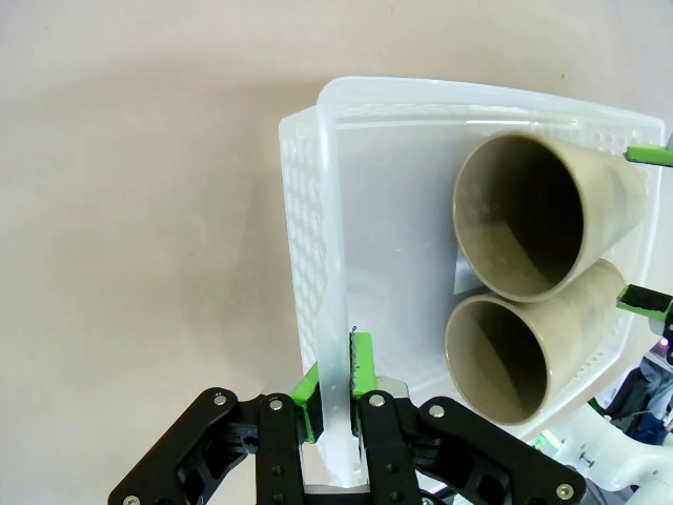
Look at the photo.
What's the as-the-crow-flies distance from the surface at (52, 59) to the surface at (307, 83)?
5.2 inches
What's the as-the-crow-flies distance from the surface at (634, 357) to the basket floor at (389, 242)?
21.5 inches
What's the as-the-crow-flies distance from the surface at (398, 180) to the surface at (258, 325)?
4.5 inches
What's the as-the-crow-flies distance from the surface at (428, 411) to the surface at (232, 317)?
5.5 inches
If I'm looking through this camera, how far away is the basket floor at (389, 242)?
8.5 inches
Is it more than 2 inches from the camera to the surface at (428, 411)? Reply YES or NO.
YES
